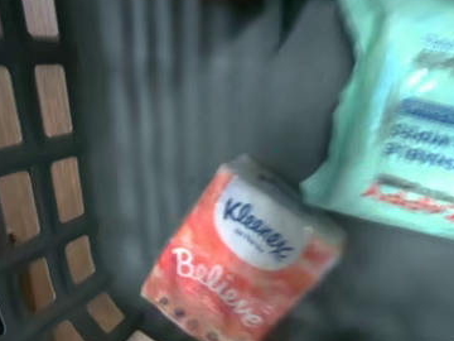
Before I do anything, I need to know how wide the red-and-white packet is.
I'd estimate 5.4 cm.
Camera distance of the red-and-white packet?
The camera is 15.9 cm from the red-and-white packet.
